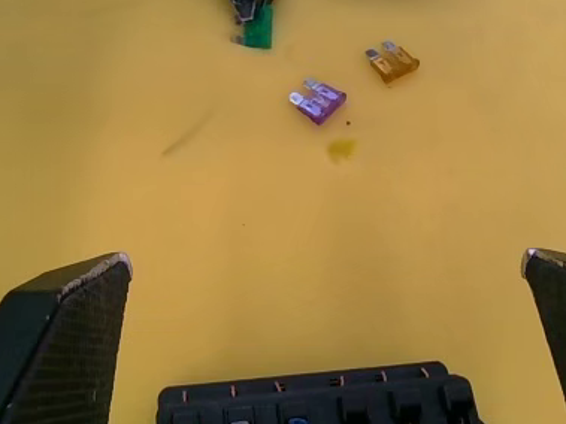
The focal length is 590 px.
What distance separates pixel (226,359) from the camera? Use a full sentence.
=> The range from the camera to pixel (226,359) is 18.9cm.
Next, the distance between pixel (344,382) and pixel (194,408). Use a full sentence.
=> Between pixel (344,382) and pixel (194,408), the distance is 4.9cm.
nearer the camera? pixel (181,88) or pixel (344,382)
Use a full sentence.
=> In this photo, of pixel (181,88) and pixel (344,382), the one closer to the camera is pixel (344,382).
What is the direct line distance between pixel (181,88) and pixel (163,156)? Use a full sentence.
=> The estimated distance from pixel (163,156) to pixel (181,88) is 3.2cm.
